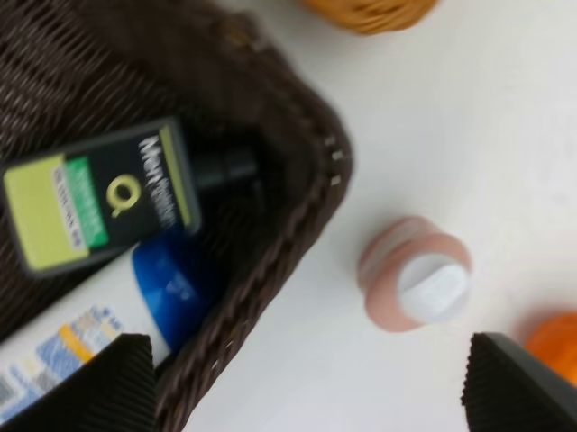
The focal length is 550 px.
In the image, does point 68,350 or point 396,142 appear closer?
point 68,350

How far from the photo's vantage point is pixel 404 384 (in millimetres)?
317

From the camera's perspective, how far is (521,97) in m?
0.301

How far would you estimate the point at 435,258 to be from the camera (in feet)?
0.709

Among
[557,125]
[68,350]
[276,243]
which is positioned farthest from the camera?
[557,125]

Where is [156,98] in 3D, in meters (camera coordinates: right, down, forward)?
(-0.073, -0.064, 0.305)

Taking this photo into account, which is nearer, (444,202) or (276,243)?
(276,243)

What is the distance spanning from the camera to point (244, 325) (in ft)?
0.738

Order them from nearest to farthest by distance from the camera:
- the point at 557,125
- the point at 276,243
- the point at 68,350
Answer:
the point at 276,243
the point at 68,350
the point at 557,125

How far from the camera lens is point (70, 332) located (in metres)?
0.264

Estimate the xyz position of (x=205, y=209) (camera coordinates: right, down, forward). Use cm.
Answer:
(-4.7, -0.3, 30.5)

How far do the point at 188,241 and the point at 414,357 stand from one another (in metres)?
0.145

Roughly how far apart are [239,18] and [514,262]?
199mm

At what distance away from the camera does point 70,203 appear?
0.275 metres

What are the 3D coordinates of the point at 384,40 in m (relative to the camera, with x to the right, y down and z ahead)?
(0.053, -0.096, 0.305)

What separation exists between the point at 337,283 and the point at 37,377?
16.3 cm

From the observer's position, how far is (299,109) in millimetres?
219

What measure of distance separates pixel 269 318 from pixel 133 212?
0.333ft

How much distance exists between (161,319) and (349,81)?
0.534ft

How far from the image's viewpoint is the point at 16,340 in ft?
0.895

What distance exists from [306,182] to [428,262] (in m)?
0.063

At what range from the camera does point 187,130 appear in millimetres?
302

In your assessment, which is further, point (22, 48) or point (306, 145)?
point (22, 48)
